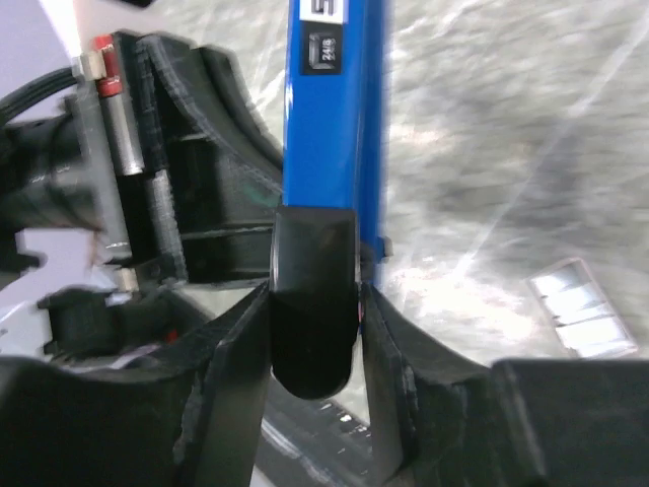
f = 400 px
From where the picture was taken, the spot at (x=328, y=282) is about 12.8 centimeters away.
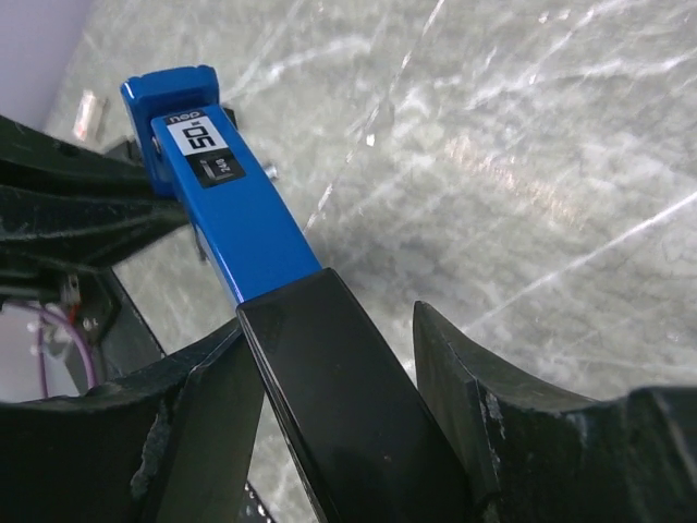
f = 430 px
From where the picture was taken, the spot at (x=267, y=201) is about 14.3 centimeters away.
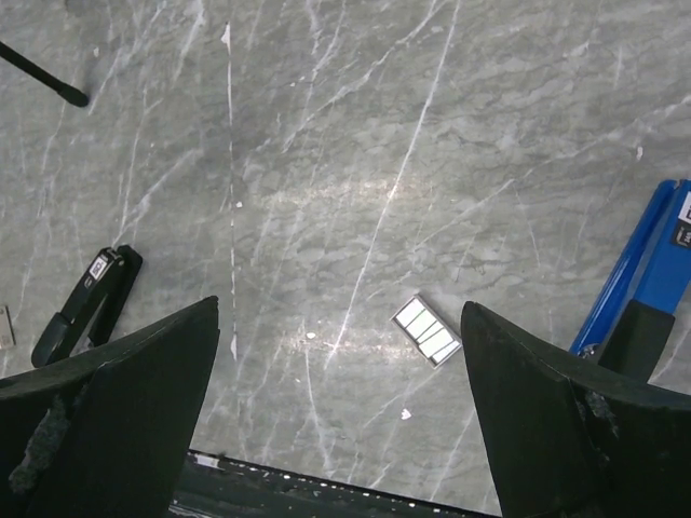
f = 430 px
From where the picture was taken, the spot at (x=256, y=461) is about 41.5 centimeters away.
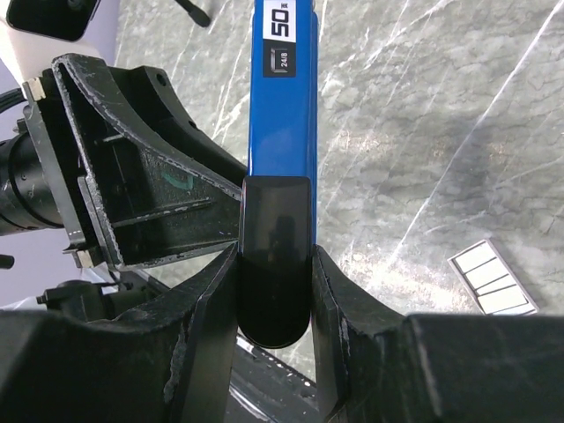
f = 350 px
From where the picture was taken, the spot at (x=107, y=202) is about 15.7 centimeters away.
